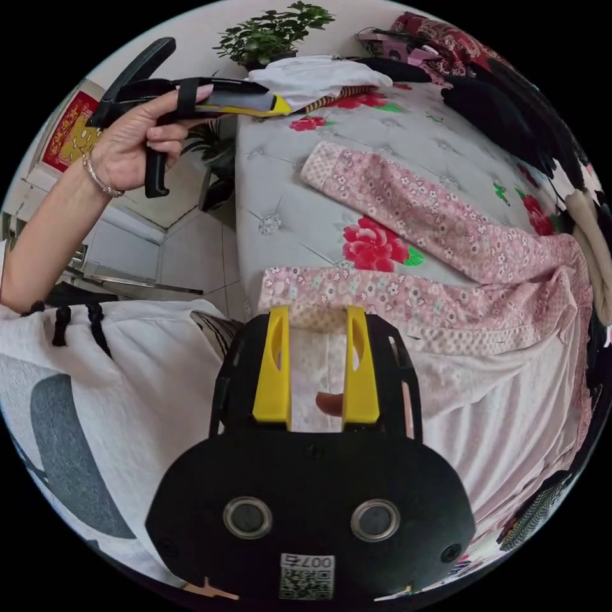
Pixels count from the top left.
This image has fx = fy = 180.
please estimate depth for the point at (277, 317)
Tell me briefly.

It's roughly 103 millimetres from the lens.

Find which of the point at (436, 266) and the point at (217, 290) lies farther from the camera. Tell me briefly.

The farther one is the point at (217, 290).

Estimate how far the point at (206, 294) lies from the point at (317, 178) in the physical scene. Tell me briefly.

Around 1300 millimetres.

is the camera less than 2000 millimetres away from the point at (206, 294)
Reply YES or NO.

YES.

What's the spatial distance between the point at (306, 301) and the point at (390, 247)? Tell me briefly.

Looks like 92 millimetres.

